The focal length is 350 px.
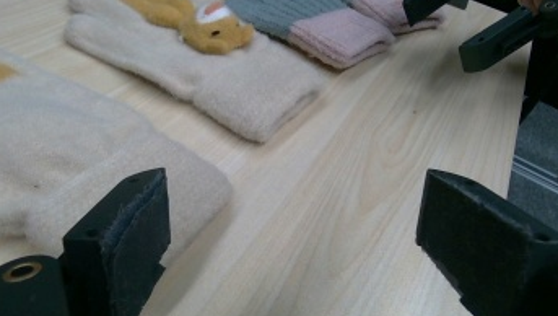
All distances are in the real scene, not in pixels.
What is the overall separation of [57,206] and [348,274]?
12.4 cm

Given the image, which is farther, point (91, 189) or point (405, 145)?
point (405, 145)

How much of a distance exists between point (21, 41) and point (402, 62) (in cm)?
27.7

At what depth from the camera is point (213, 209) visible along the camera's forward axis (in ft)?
0.502

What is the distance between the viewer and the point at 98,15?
0.245 meters

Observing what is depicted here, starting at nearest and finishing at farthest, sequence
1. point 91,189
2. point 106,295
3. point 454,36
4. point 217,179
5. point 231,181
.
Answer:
point 106,295
point 91,189
point 217,179
point 231,181
point 454,36

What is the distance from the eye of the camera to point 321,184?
191 mm

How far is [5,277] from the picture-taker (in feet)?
0.193

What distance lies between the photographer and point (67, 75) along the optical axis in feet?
0.692

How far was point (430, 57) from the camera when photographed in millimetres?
307

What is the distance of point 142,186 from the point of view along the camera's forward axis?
0.278 feet

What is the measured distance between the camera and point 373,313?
14.9 centimetres

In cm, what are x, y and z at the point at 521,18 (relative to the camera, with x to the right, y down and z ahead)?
(13.8, -7.9, 20.8)

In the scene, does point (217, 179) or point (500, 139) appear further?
point (500, 139)

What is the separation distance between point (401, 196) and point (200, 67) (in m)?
0.139

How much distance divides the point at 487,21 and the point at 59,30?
39.7 cm

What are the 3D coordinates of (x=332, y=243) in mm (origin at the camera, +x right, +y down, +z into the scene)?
(25, 41, 169)

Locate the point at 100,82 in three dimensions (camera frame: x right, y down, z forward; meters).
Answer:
(-0.110, -0.046, 0.213)

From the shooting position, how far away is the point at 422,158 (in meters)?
0.220

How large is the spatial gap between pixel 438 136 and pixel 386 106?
0.128 feet

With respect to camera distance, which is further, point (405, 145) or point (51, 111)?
point (405, 145)

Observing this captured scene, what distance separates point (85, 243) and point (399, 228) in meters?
0.155

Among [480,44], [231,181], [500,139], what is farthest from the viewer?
[500,139]
